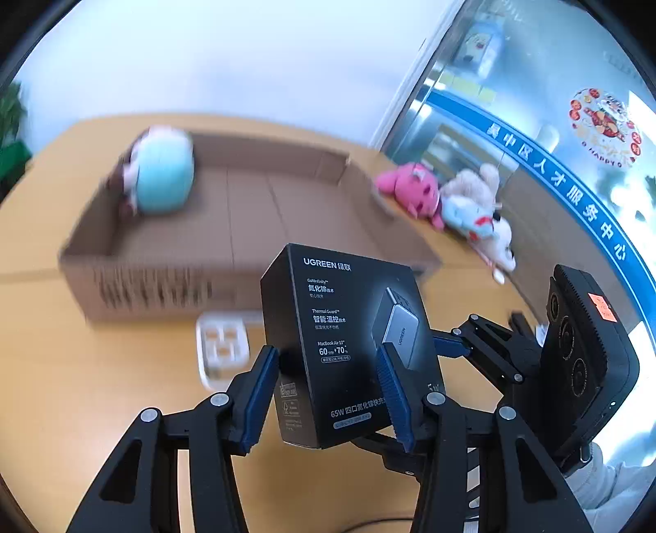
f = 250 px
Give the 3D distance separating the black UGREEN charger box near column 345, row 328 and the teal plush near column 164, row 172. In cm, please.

29.7 centimetres

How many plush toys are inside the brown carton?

one

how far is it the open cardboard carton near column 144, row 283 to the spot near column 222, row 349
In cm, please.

10.1 centimetres

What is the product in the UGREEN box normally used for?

charging electronic devices

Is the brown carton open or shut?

open

